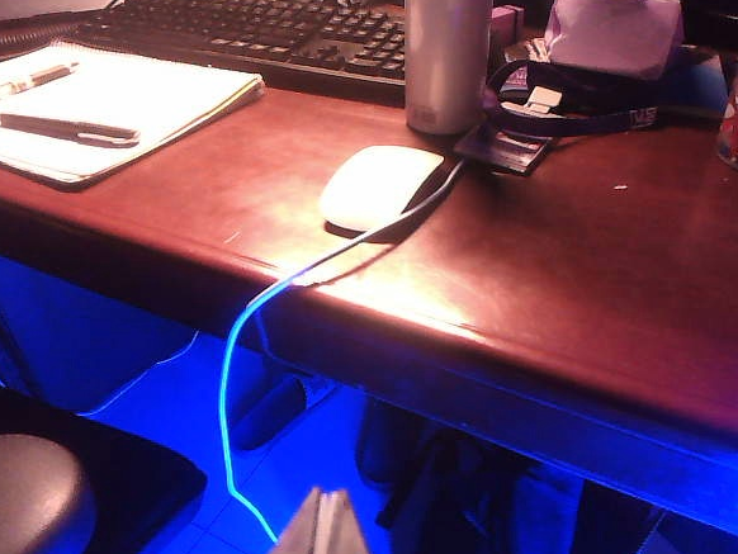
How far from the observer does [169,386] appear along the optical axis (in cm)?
135.4

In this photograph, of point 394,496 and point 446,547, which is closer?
point 446,547

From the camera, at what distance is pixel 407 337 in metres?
0.295

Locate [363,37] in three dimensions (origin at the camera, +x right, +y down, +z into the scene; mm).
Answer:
(-6, -244, 585)

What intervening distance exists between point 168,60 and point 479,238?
44.2 cm

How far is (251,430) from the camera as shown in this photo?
119.5 cm

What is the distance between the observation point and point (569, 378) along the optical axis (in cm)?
26.2

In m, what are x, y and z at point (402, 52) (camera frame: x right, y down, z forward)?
(0.032, -0.216, 0.551)

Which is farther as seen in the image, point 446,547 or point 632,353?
point 446,547

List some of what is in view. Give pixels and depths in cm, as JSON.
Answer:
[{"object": "floor", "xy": [159, 407], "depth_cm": 130.3}, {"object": "dark round seat", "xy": [27, 502], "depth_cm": 30.5}]

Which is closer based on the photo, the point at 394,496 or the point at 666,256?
the point at 666,256

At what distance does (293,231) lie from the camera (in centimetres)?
36.3

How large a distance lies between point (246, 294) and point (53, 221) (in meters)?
0.162

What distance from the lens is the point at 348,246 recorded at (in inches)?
12.91

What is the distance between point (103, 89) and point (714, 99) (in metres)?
0.549

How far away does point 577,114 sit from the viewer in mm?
486

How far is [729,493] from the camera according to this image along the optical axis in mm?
243

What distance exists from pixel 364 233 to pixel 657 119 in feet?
0.988
